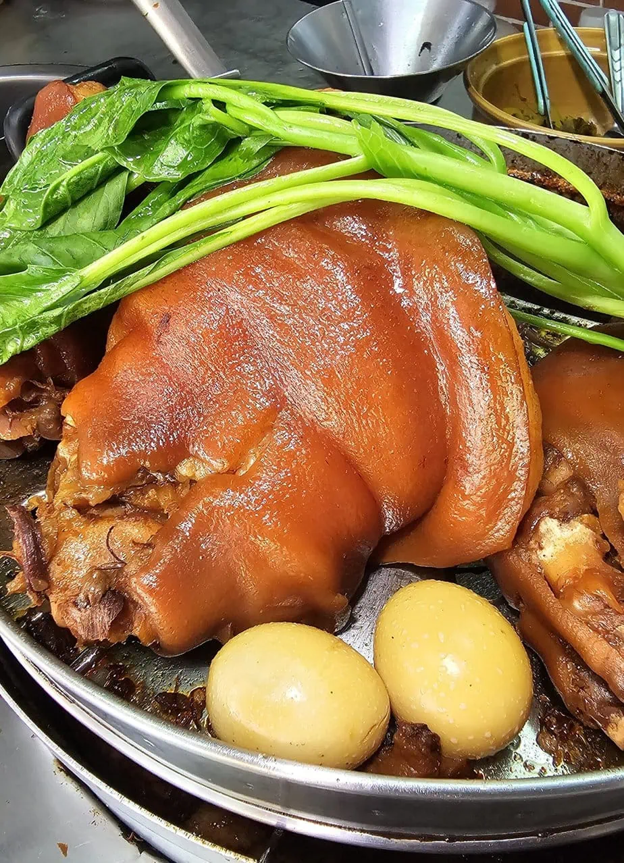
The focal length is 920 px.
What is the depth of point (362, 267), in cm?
32.2
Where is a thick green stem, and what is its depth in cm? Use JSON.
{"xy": [323, 198], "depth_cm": 32.2}
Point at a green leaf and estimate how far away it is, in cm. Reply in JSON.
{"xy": [201, 183], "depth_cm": 34.5}
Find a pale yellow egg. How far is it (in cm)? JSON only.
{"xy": [298, 695], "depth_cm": 28.9}
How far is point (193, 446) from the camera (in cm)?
32.4
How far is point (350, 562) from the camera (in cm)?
33.1
